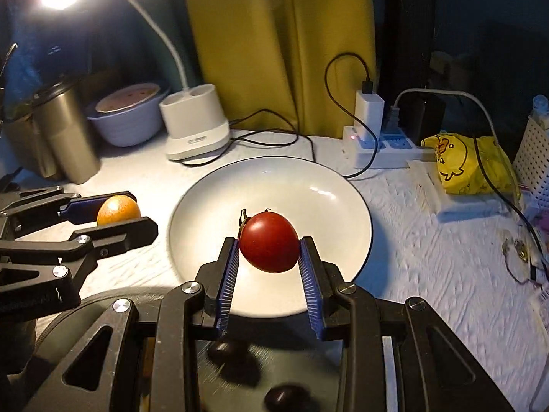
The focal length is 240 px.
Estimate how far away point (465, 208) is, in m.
0.20
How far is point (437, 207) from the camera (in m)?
0.21
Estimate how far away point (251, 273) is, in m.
0.18
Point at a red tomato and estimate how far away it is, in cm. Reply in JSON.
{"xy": [268, 247], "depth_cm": 11.1}
